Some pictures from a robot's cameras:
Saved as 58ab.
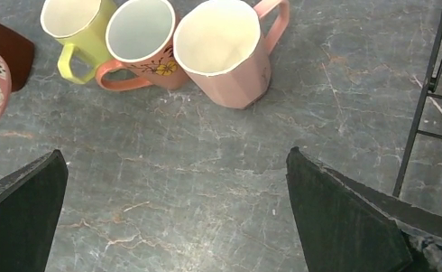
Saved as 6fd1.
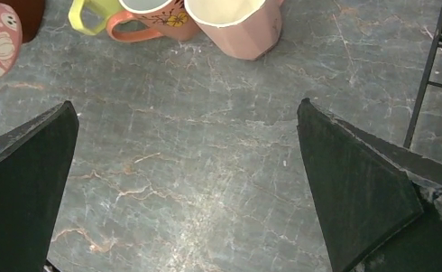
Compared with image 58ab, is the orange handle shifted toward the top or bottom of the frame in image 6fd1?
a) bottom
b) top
b
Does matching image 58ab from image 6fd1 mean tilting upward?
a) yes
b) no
a
